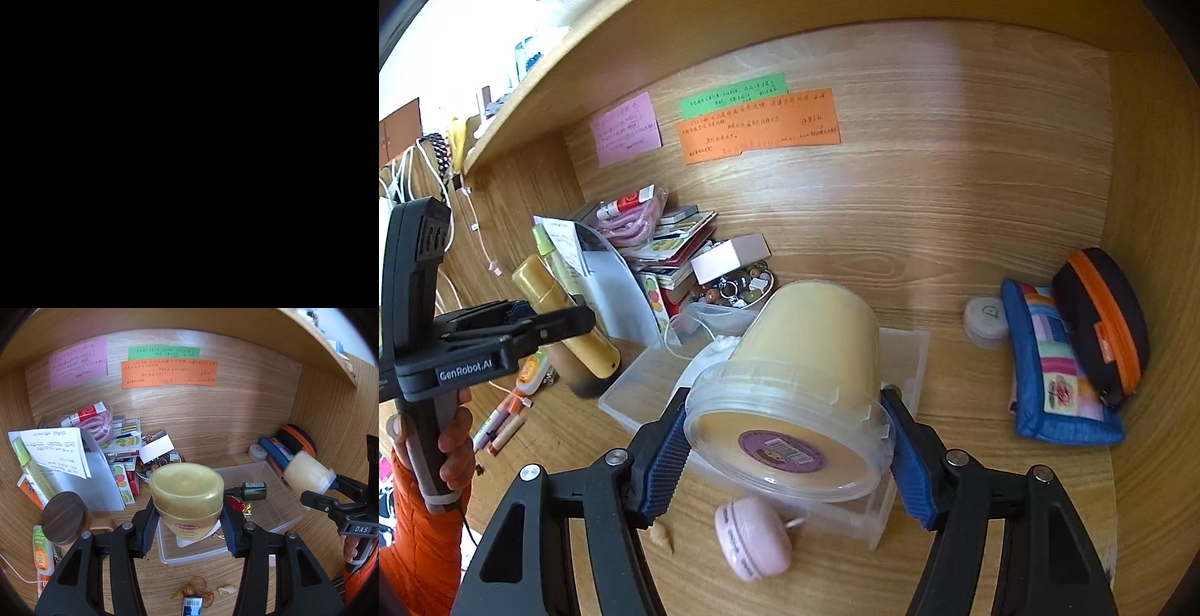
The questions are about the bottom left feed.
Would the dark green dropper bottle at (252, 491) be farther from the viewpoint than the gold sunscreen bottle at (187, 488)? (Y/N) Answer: Y
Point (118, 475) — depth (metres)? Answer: Depth: 0.243 m.
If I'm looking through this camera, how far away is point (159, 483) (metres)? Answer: It's about 0.094 m away.
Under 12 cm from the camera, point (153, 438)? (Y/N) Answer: N
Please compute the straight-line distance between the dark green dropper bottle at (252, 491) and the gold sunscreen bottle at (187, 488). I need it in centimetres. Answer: That's roughly 24.2 cm.
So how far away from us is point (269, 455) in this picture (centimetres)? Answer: That's 41.7 cm.
